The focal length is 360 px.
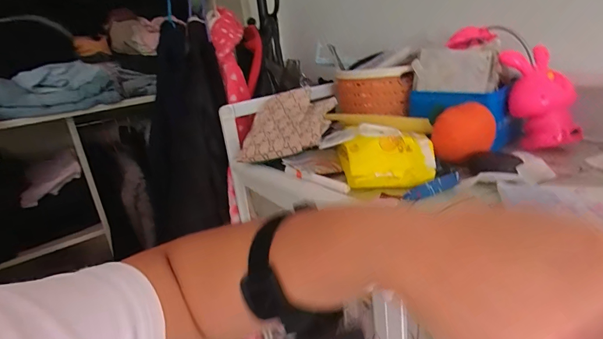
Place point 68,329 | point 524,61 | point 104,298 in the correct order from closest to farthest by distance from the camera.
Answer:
point 68,329
point 104,298
point 524,61

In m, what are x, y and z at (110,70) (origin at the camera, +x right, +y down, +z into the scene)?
(-0.544, -0.281, 1.015)

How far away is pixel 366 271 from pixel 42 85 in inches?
38.98

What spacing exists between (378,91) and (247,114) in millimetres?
227

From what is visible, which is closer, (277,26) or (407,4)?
(277,26)

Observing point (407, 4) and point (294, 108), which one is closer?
point (294, 108)

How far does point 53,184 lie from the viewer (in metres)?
1.144

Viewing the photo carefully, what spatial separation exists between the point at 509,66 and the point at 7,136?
1.464 metres

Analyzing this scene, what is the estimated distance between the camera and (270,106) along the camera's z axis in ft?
1.918

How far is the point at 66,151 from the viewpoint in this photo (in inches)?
50.88

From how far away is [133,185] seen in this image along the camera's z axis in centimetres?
109.0

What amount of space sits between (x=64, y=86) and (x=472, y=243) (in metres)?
1.040

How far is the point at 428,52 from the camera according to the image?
543 mm

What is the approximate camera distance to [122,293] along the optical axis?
23.4 centimetres

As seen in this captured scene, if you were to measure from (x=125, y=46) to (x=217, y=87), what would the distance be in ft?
1.045

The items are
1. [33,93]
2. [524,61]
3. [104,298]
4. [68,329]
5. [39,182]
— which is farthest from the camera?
[39,182]

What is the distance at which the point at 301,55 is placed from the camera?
0.919m

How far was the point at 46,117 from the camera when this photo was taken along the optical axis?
90.4 cm

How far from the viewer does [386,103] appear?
0.599 meters

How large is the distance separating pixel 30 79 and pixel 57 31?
226 mm

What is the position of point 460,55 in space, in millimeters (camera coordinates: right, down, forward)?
(225, -162, 504)

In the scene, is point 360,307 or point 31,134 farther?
point 31,134

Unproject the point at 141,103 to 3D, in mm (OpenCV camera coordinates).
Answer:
(-460, -189, 1022)
